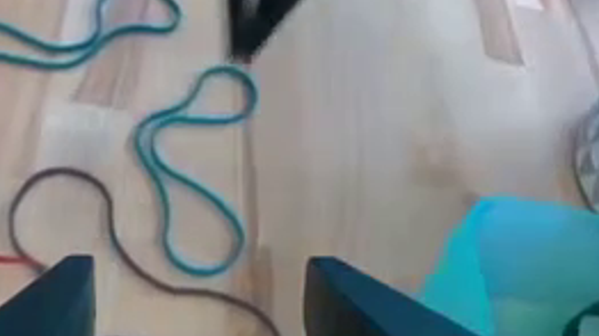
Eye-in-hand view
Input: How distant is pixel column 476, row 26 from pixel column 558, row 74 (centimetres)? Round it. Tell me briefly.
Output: Roughly 5 cm.
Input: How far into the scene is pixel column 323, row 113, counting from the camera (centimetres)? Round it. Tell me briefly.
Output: Estimated at 39 cm.
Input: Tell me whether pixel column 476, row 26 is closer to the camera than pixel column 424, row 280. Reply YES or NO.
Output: NO.
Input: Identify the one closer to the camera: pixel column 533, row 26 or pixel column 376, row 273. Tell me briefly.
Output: Pixel column 376, row 273, it seems.
